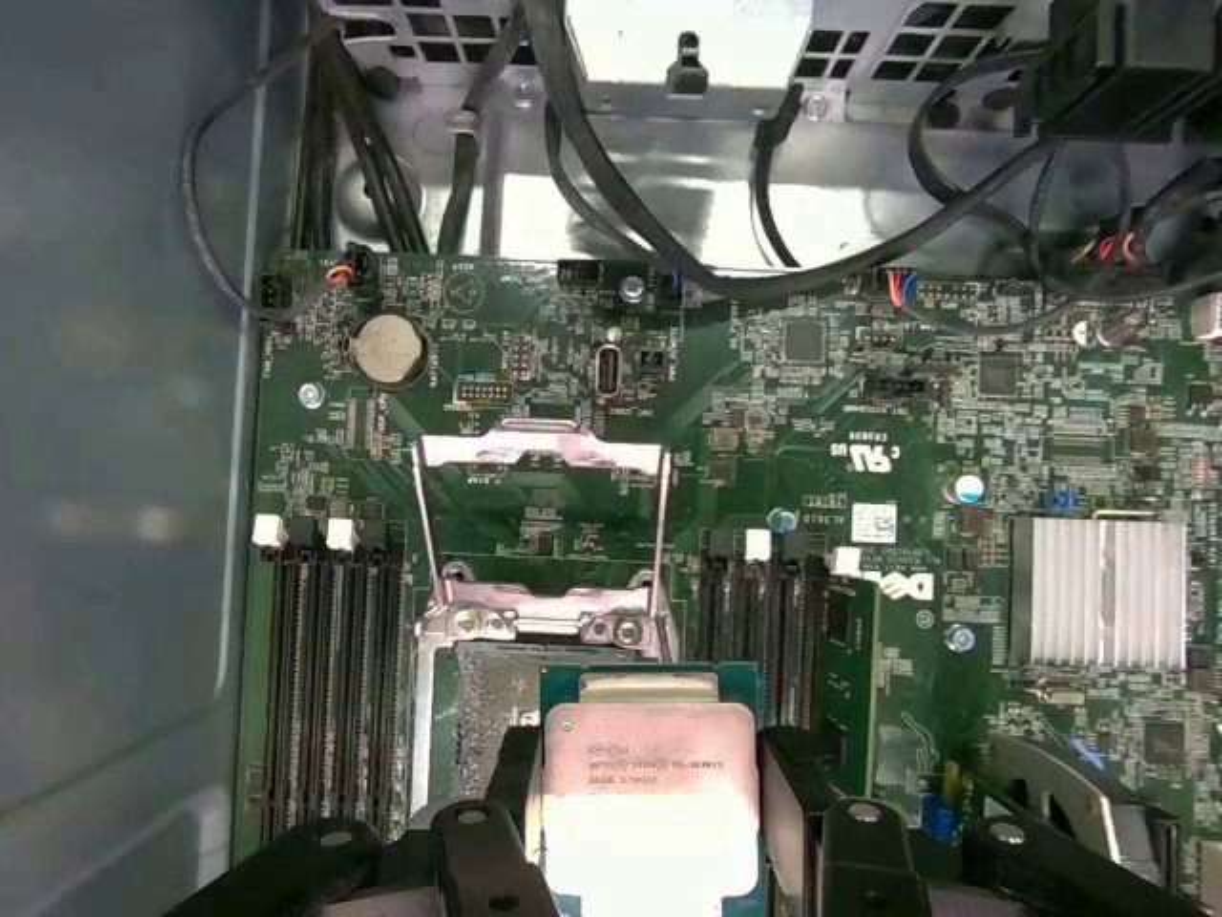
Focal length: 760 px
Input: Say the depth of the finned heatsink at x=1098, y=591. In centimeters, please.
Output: Depth: 21.1 centimeters.
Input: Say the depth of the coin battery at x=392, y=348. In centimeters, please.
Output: Depth: 22.0 centimeters.
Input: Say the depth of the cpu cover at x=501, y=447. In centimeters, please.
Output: Depth: 22.2 centimeters.
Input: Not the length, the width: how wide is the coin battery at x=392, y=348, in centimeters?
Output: 2.3 centimeters, roughly.
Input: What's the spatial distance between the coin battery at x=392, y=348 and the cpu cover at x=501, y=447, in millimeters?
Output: About 43 millimeters, straight-line.
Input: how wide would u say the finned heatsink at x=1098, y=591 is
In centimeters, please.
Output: I'd say 4.7 centimeters.
